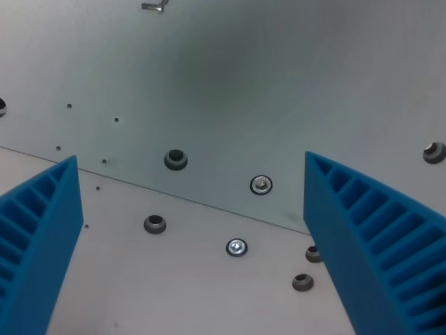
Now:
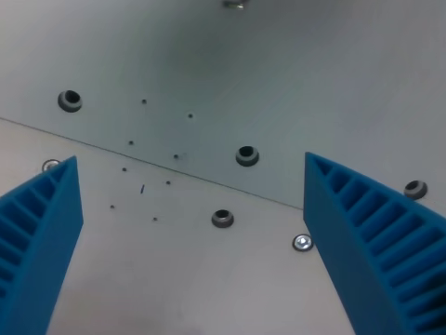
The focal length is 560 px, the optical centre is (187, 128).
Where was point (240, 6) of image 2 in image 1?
[158, 9]
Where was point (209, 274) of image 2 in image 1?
[146, 282]
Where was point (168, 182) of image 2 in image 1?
[98, 188]
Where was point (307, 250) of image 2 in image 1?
[241, 255]
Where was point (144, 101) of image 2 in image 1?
[69, 106]
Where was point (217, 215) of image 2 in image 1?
[150, 221]
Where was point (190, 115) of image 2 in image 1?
[116, 119]
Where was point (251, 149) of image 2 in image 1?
[181, 153]
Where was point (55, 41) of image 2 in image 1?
out of view
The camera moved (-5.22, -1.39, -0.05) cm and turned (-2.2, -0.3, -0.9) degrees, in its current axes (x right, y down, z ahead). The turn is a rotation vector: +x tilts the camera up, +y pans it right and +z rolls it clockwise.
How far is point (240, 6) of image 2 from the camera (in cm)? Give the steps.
In image 1: (158, 9)
Lens distortion: small
With the camera's turn undone = (158, 9) rotated by (2.2, 0.3, 0.9) degrees = (163, -14)
Parallax in x = 163 − 240 = -77 px
Pixels from centre = 163 − 187 = -24 px
Depth = (focal length × move right − pixels from centre × move ahead) ÷ parallax = (560 × (-5.22) − (-24) × (-0.05)) ÷ (-77) = (-2923.2 − 1.2) ÷ (-77) = -2924.4 ÷ (-77) = 38.0 cm
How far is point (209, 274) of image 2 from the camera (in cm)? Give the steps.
In image 1: (146, 282)
Lens distortion: small
With the camera's turn undone = (146, 282) rotated by (2.2, 0.3, 0.9) degrees = (147, 258)
Parallax in x = 147 − 209 = -62 px
Pixels from centre = 147 − 187 = -40 px
Depth = (focal length × move right − pixels from centre × move ahead) ÷ parallax = (560 × (-5.22) − (-40) × (-0.05)) ÷ (-62) = (-2923.2 − 2) ÷ (-62) = -2925.2 ÷ (-62) = 47.2 cm
